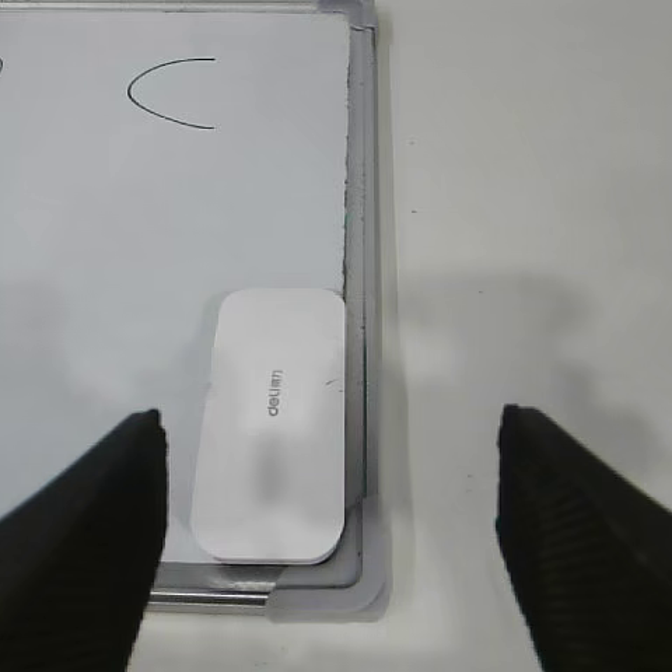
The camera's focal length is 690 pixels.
Operator: What lateral offset do the fingertips have to make up to be aligned with the eraser (centimeters)? A rough figure will do. Answer in a sentence.
Robot: Lining my fingers up with the eraser takes a sideways move of 2 cm left.
Operator: How far past the fingertips, in the pointing direction, is the eraser (centimeters)? A rough figure will do. Answer in a sentence.
Robot: The remaining forward travel before the fingers are even with the eraser is 15 cm.
